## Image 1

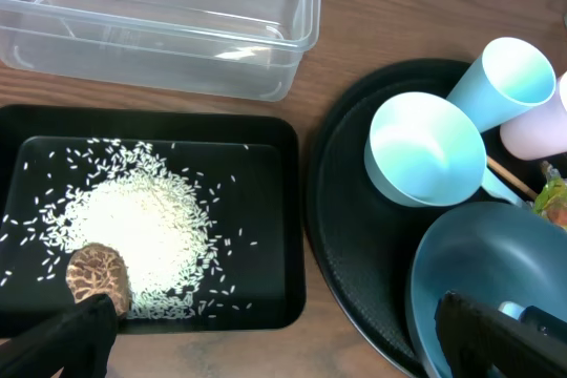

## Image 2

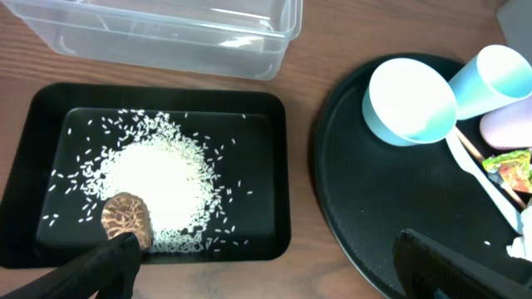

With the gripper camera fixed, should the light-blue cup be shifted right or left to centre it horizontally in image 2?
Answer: left
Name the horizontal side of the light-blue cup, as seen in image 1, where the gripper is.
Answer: left
